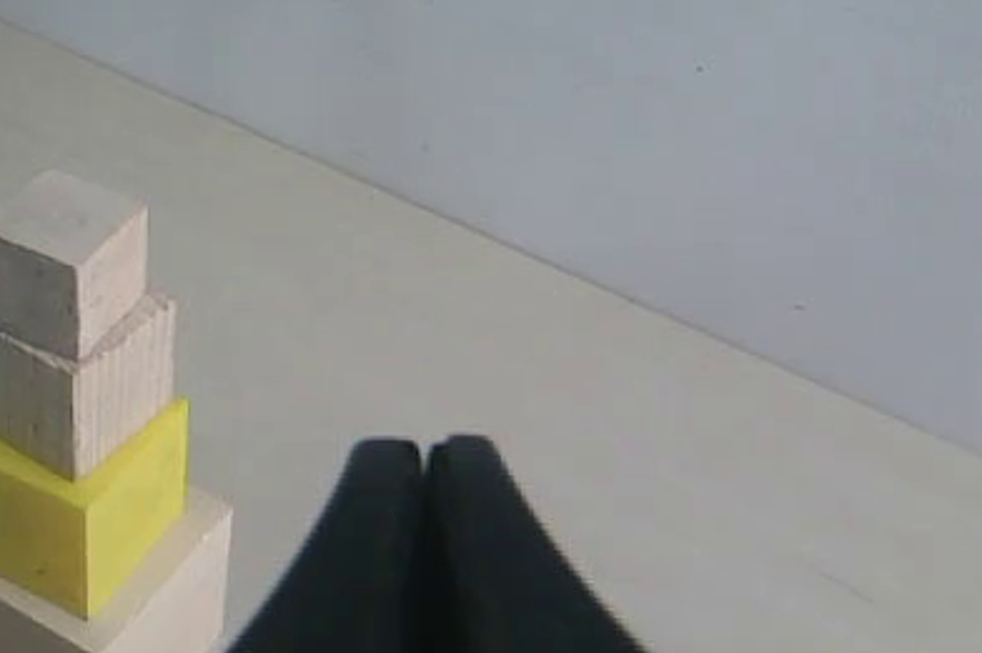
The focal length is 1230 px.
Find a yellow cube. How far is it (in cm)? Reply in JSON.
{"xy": [66, 536], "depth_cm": 42.2}
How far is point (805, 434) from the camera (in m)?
0.691
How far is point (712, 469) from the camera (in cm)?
65.8
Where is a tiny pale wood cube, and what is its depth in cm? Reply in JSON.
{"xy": [66, 411], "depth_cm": 40.1}
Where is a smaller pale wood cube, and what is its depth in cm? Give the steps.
Location: (53, 253)
Edges: (26, 340), (86, 184)
Span in the image = √((86 - 26)² + (340 - 184)²) = 167 px
True span ≈ 5.3 cm
Depth = focal length · true span / span in the image = 1230 · 5.3 / 167 = 39.0 cm
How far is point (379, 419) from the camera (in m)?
0.657
